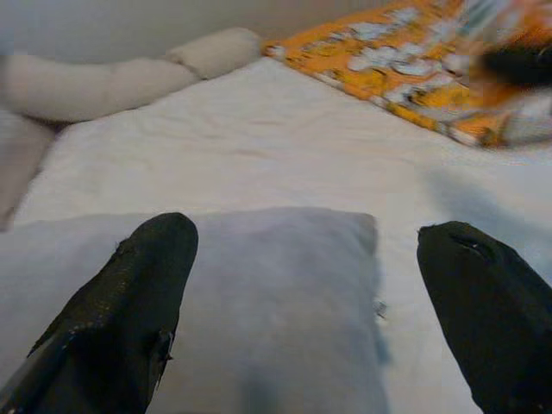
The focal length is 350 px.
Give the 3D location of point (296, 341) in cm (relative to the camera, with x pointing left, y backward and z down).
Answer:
(-0.9, -19.7, 7.5)

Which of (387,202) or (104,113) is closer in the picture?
(387,202)

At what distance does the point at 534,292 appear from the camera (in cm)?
6.6

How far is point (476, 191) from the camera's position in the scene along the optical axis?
0.436 meters

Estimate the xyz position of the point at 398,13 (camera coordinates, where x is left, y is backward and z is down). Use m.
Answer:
(-0.385, -1.139, -0.627)

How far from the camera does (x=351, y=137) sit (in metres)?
0.610

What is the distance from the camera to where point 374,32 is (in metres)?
1.029

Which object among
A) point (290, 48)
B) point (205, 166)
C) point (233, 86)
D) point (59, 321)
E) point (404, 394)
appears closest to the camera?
point (59, 321)

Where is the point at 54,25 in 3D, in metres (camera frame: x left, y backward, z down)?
(0.628, -0.984, -0.508)

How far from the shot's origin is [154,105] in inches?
38.59

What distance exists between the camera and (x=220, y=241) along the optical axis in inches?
9.84

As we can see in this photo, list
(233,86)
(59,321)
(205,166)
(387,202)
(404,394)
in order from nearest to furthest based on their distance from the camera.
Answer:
1. (59,321)
2. (404,394)
3. (387,202)
4. (205,166)
5. (233,86)

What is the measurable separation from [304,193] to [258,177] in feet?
0.324

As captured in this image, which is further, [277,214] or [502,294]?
[277,214]

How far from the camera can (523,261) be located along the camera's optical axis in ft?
0.246

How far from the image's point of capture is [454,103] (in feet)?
1.941

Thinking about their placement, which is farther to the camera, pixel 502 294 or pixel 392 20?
pixel 392 20

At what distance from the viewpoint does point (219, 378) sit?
0.184 metres

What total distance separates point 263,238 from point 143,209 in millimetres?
392

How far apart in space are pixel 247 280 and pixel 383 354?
0.161 meters

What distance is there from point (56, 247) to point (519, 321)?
285 millimetres

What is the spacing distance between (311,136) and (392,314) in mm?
393

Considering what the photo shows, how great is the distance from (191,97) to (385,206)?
2.299 ft
